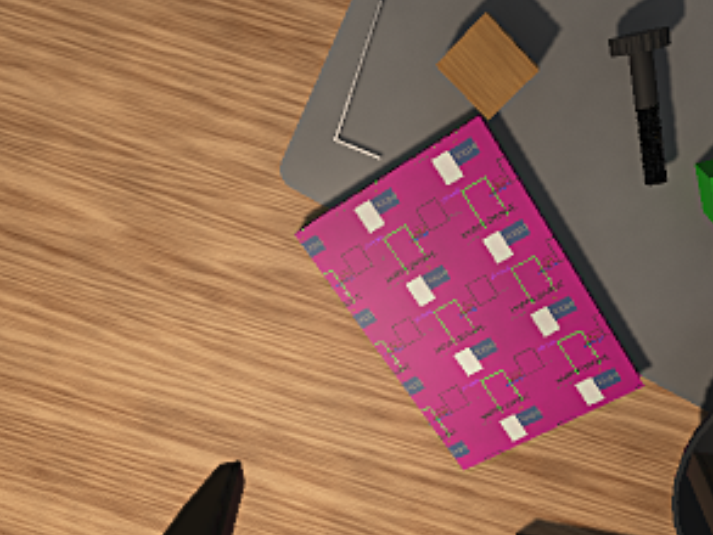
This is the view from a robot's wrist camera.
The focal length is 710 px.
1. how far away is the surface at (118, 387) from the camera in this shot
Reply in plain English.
Depth: 496mm.
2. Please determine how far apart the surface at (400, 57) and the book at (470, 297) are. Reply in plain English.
The distance is about 138mm.
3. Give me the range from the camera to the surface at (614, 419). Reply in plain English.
I'd estimate 423mm.
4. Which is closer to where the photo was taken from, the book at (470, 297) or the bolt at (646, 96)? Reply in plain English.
The bolt is nearer the lens.
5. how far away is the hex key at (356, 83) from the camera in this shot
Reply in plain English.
About 388mm from the camera.
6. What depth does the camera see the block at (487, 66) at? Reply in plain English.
I'd estimate 345mm.
